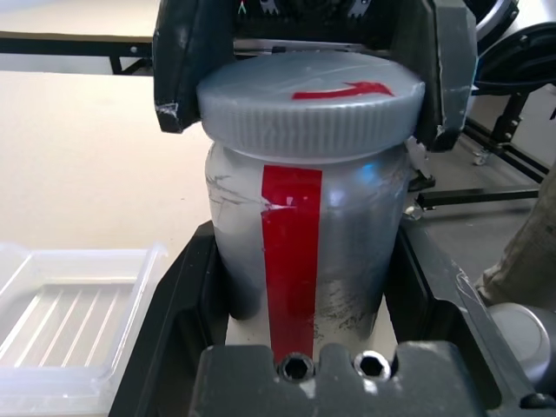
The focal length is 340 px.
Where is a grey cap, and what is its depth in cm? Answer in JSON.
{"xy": [300, 104], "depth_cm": 6.8}
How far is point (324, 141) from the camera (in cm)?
7.0
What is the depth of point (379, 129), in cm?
7.1
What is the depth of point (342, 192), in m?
0.076
